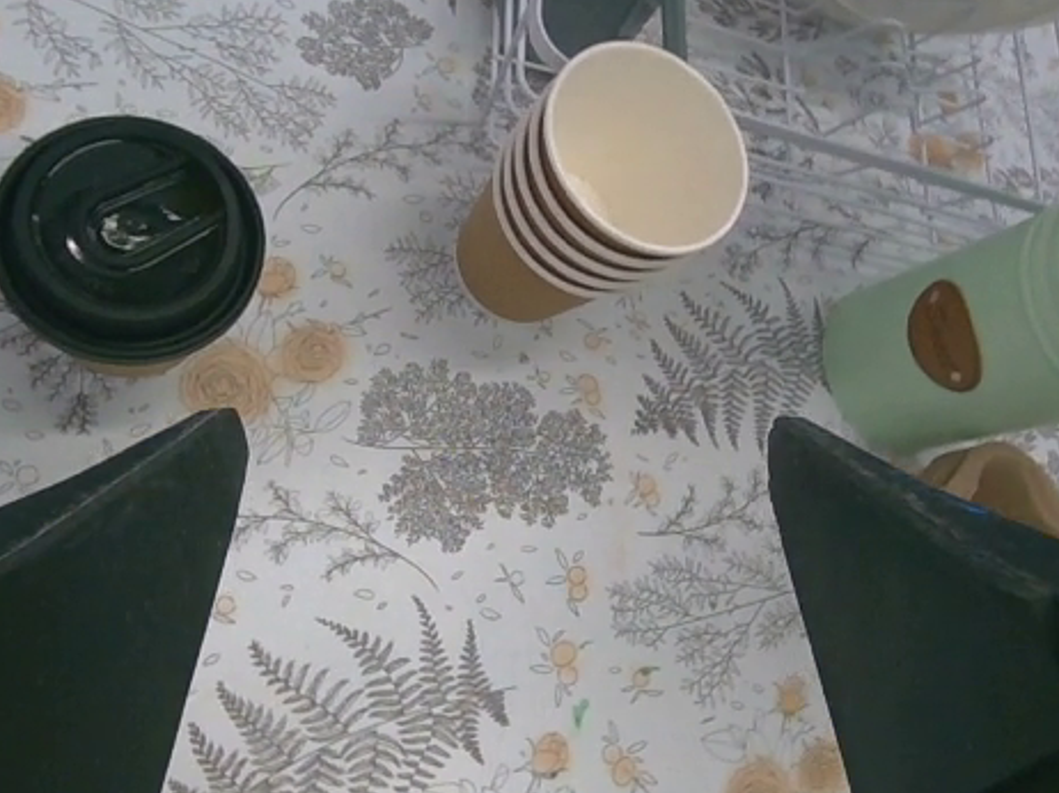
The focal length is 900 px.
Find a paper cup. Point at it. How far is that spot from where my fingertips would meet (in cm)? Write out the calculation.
Where the fingertips would meet: at (503, 435), depth ~ 14.9 cm
Paper cup: at (645, 140), depth ~ 34.4 cm
Ahead = object depth - fingertip depth = 34.4 - 14.9 = 19.5 cm
Right of the fingertips ~ 5.2 cm
Down from the fingertips ~ -8.9 cm
Straight-line distance = sqrt(ahead**2 + right**2 + down**2) = sqrt(19.5**2 + 5.2**2 + (-8.9)**2) = 22.1 cm
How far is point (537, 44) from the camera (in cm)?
37.3
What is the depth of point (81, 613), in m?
0.096
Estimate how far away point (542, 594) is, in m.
0.426
